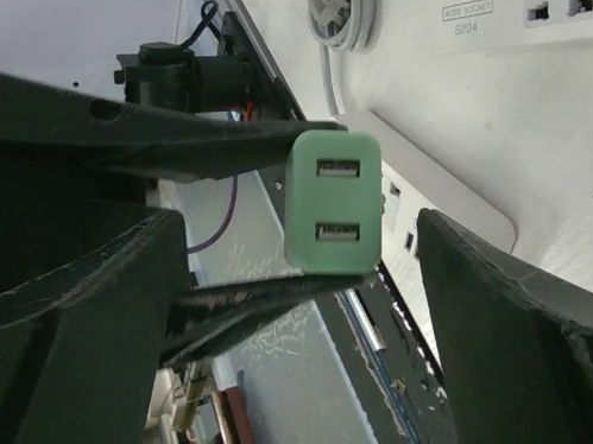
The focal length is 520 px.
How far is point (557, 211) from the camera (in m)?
0.253
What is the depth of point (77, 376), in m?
0.082
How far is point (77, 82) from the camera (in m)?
0.818
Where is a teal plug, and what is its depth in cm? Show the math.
Position in the image: (334, 164)
Endpoints: (332, 131), (332, 273)
Apparent size = 273 − 131 = 142 px
True size ≈ 4.0 cm
Depth = focal length × true size / apparent size = 520 × 4.0 / 142 = 14.6 cm
